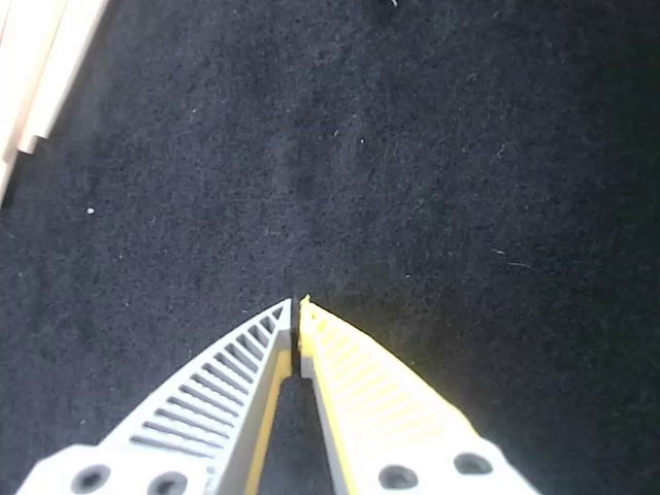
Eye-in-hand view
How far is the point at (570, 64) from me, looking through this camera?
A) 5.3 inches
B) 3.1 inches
A) 5.3 inches
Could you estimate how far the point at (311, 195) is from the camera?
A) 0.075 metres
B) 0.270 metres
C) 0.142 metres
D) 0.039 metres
C) 0.142 metres
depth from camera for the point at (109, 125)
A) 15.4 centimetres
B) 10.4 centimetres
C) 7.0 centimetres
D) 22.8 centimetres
A) 15.4 centimetres
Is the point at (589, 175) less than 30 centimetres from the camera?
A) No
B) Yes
B) Yes
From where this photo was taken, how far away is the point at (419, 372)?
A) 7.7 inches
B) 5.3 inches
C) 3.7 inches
B) 5.3 inches
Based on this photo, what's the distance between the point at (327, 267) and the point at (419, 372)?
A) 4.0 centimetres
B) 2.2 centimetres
A) 4.0 centimetres
